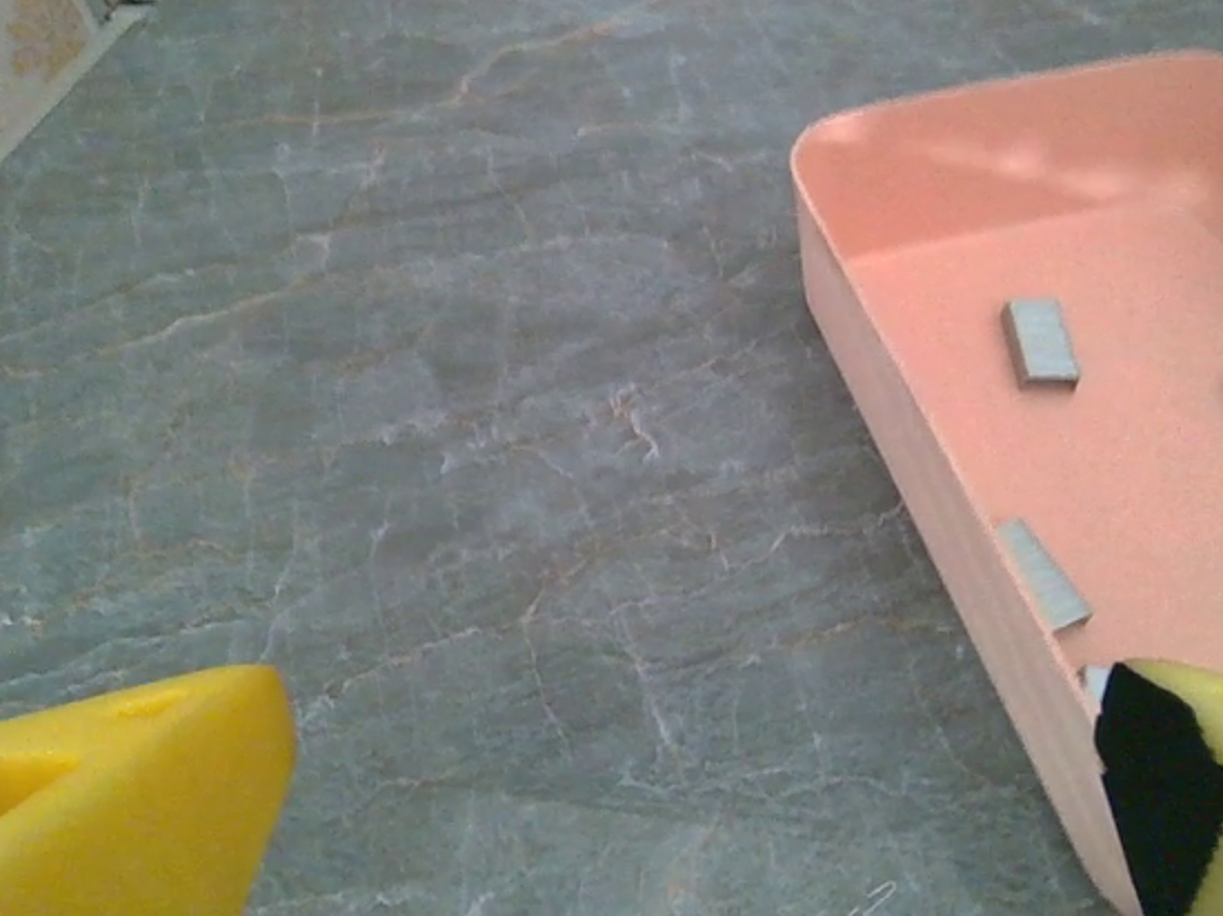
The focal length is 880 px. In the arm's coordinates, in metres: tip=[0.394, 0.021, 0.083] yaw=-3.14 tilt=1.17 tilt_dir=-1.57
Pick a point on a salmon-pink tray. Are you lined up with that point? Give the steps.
Salmon-pink tray: at (1201, 210)
Where the gripper would land if it went straight down: (690, 871)
Error right in the image ≈ 0.143 m
Error up in the image ≈ 0.162 m
Image right, in the arm's axes = (cos(yaw), sin(yaw)) = (cos(-3.14), sin(-3.14)) = (-1.000, -0.002)
Image up, in the arm's axes = (-sin(yaw), cos(yaw)) = (0.002, -1.000)
Move = error right * image right + error up * image up = 0.143 * (-1.000, -0.002) + 0.162 * (0.002, -1.000) = (-0.143, -0.162) m
Goal = tip + move = (0.394, 0.021) + (-0.143, -0.162) = (0.251, -0.141) m
Length of the move = sqrt((-0.143)^2 + (-0.162)^2) = 0.216 m
Lined up (within 0.02 m)? 0.216 >= 0.02, so no
